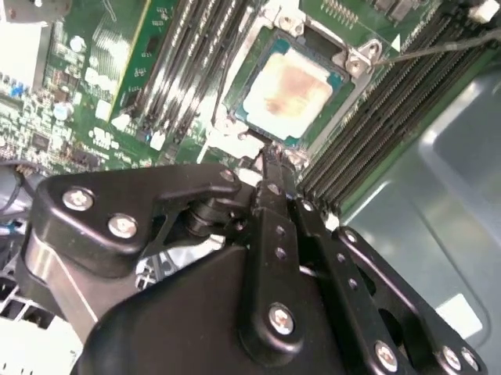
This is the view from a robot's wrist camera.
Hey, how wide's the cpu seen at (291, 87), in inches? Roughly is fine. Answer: 2 inches
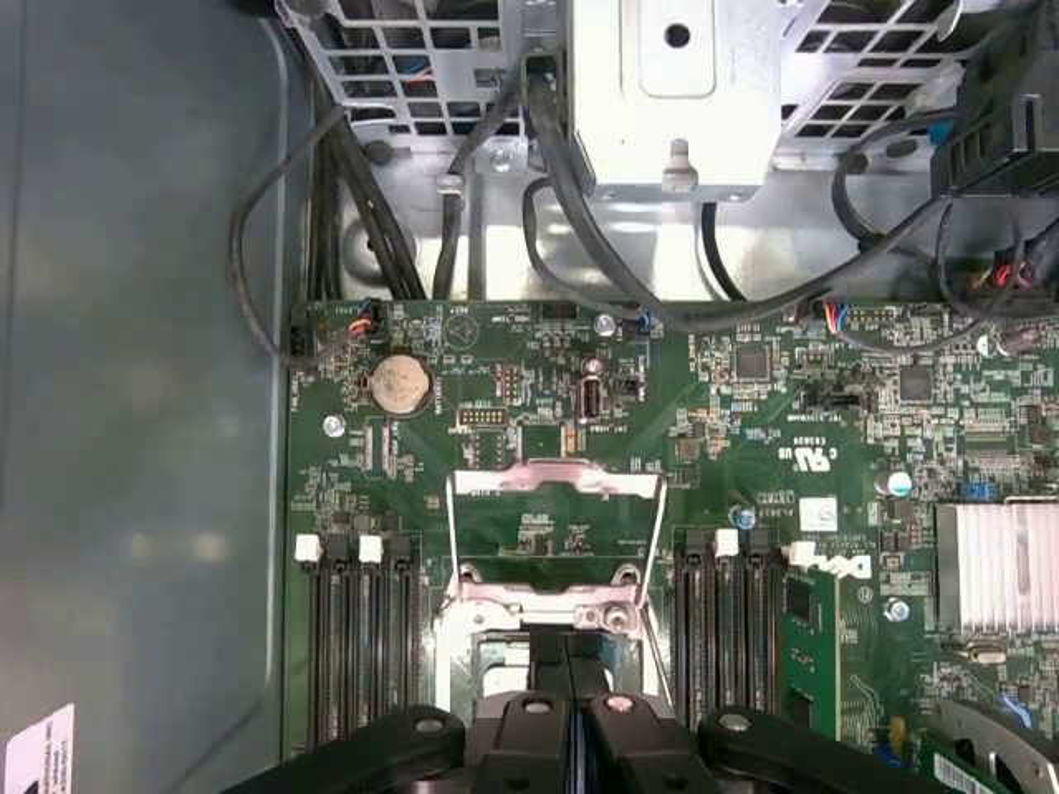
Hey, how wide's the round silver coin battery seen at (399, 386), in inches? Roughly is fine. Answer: 1 inch
